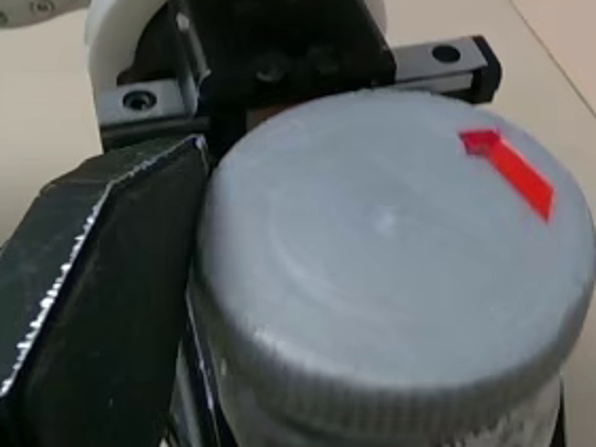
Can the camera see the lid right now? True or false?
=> true
